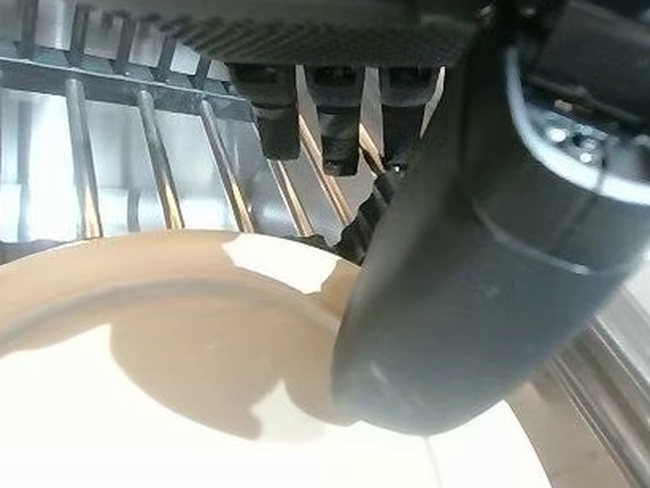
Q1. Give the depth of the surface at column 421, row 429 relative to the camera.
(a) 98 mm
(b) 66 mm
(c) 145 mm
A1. (a)

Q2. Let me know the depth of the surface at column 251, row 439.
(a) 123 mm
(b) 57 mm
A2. (a)

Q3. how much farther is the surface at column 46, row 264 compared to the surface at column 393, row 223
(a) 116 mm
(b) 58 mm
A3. (b)

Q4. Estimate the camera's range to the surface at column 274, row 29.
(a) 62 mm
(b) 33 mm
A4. (a)

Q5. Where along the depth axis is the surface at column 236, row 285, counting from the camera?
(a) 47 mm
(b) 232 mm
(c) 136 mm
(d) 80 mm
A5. (c)

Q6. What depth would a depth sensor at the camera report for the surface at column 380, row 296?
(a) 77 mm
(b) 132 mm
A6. (a)

